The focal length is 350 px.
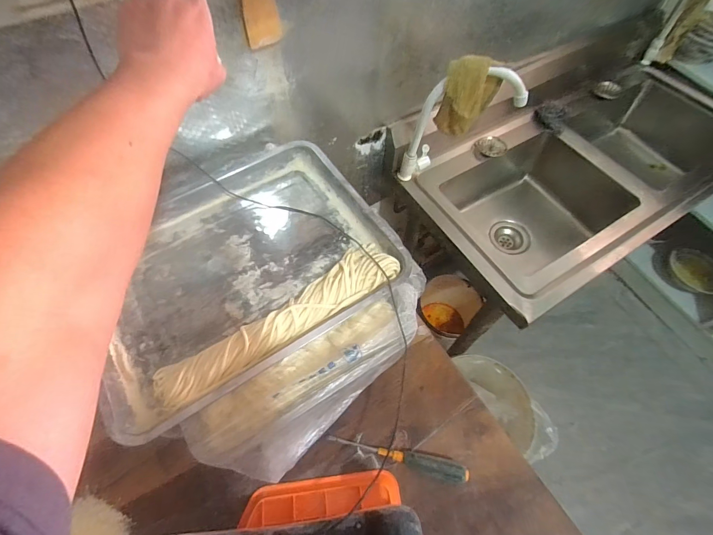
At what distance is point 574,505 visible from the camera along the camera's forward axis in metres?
1.189

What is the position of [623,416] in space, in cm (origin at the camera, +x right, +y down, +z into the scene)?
(95.4, 53.2, 126.0)

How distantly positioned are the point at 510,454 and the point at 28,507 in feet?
1.725

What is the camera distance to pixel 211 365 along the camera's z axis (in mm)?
450

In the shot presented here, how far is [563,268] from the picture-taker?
796 mm

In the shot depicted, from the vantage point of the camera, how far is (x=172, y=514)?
464mm

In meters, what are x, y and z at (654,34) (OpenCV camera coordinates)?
(0.902, -0.705, 1.066)

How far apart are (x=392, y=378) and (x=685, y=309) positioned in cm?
160.5

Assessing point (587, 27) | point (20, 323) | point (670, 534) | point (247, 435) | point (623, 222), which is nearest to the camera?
point (20, 323)

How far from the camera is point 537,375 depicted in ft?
4.606

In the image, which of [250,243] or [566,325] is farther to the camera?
[566,325]

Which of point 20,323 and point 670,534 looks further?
point 670,534

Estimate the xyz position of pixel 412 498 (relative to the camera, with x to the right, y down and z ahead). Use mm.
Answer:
(74, 306, 467)

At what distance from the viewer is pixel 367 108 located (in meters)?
0.735

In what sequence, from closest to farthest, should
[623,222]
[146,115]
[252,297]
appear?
[146,115] → [252,297] → [623,222]

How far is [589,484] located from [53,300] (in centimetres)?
155.4

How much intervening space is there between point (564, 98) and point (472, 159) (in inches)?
13.84

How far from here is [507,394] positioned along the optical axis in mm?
1041

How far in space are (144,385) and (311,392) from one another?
221 mm

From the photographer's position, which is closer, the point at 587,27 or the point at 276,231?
the point at 276,231

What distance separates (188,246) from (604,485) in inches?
58.17

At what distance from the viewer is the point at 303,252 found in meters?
0.559

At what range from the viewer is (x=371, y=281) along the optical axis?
1.687ft
